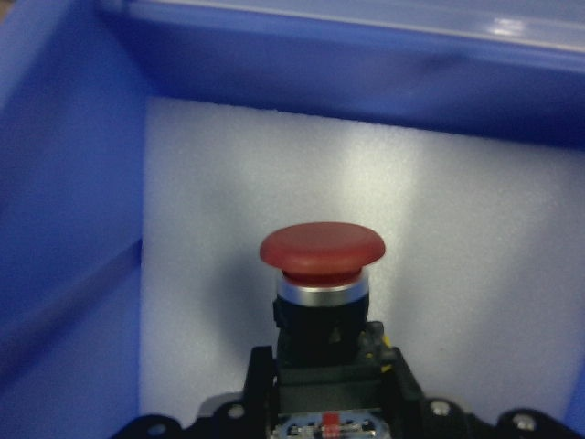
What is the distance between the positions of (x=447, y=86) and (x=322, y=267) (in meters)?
0.06

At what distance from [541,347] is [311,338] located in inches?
3.83

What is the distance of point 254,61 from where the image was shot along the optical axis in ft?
0.40

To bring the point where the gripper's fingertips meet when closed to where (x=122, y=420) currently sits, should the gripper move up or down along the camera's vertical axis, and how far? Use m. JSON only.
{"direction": "down", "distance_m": 0.020}

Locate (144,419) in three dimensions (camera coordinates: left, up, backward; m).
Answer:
(0.038, -0.051, -0.108)

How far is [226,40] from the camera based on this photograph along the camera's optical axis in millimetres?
114

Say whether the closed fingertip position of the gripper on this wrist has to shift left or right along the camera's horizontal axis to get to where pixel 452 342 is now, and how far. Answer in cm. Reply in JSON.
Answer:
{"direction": "right", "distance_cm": 5.0}

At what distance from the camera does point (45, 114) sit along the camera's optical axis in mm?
94

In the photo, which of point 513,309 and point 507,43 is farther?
point 513,309

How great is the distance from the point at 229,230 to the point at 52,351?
0.07 m

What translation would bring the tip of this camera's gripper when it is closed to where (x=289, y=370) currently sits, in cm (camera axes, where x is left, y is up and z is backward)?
(1.3, 1.1, 2.8)

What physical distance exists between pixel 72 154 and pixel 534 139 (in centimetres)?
14.5

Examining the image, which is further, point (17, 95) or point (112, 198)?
point (112, 198)

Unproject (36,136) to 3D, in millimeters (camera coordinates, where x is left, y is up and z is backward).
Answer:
(57, 18, -93)

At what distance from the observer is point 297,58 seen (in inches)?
4.64

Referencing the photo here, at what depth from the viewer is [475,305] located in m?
0.16

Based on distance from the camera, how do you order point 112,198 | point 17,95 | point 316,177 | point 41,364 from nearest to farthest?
1. point 17,95
2. point 41,364
3. point 112,198
4. point 316,177

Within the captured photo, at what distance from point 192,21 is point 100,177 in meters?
0.05

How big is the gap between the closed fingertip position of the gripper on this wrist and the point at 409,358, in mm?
35

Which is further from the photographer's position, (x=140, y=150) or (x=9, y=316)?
(x=140, y=150)

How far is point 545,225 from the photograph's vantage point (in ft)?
0.51

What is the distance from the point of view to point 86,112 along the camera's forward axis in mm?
111

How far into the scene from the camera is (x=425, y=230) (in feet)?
0.52

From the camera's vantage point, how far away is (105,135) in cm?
12.2

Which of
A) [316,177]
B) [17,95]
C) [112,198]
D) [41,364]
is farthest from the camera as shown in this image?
[316,177]

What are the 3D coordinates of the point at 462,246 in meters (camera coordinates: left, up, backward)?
(-0.062, -0.010, -0.158)

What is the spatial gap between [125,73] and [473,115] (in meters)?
0.11
